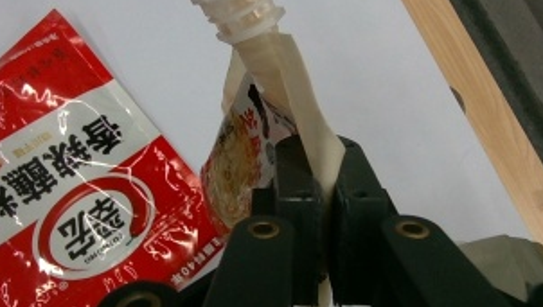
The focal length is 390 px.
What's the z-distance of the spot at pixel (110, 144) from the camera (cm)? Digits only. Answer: 29.6
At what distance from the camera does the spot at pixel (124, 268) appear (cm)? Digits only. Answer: 27.6
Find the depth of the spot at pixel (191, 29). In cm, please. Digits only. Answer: 34.2
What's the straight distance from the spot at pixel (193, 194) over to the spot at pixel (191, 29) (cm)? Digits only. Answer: 14.7
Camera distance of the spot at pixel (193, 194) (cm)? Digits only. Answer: 30.6
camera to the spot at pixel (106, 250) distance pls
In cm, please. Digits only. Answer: 27.7
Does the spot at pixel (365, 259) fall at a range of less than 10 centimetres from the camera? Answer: yep
